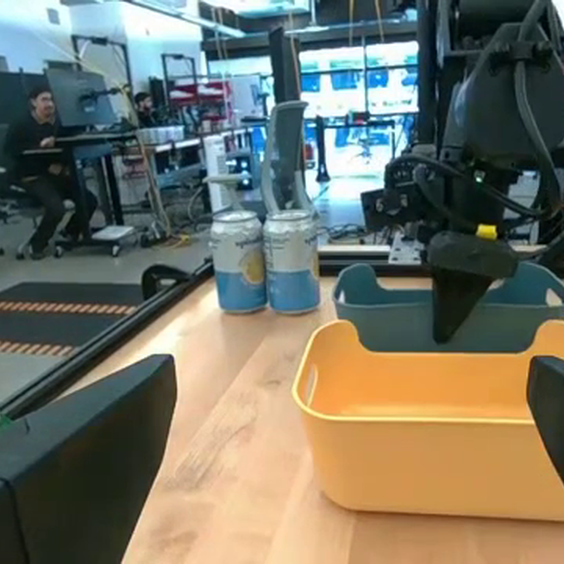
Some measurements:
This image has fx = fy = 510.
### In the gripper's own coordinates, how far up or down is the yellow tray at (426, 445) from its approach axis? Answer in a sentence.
It's 129 millimeters down in the gripper's frame.

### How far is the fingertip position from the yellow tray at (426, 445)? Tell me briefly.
roughly 200 millimeters

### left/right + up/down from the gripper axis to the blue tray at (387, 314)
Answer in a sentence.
You'd move 47 millimeters right and 111 millimeters down.

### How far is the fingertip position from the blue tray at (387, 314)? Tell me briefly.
roughly 317 millimeters

